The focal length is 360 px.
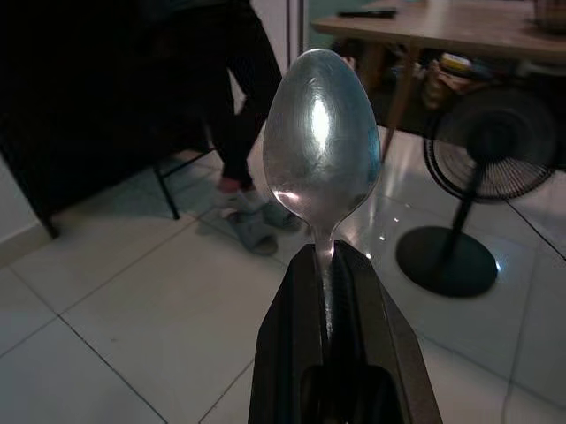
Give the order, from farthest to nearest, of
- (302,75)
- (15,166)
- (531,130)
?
(15,166)
(531,130)
(302,75)

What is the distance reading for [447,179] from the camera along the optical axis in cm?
94.8

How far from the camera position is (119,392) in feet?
2.90

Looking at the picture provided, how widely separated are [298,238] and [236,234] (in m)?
0.22

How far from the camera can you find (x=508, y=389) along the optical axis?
855 mm

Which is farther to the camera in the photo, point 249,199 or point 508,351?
point 249,199

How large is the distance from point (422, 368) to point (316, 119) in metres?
0.08

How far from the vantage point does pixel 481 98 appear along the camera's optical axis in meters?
0.90

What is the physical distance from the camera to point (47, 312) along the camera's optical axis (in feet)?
3.51

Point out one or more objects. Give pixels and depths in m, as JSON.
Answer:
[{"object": "spoon", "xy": [320, 146], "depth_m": 0.116}]

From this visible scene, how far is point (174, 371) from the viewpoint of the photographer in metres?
0.91

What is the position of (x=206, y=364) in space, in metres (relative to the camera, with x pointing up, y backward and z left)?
(-0.401, -0.911, 0.193)

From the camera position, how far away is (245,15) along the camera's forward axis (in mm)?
1039

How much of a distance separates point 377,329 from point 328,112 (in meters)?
0.07

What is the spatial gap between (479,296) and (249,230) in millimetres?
741

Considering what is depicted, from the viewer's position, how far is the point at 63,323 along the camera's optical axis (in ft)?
3.40

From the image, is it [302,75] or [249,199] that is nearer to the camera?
[302,75]

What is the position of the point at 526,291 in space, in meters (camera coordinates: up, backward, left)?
(-0.255, -1.066, -0.725)
